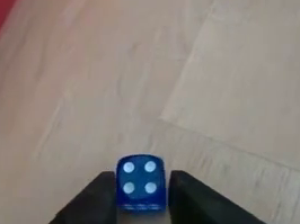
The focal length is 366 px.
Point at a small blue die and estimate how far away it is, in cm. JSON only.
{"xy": [139, 182], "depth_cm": 10.6}
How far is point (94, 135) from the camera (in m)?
0.13
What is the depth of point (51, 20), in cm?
14.6
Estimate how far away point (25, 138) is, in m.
0.13
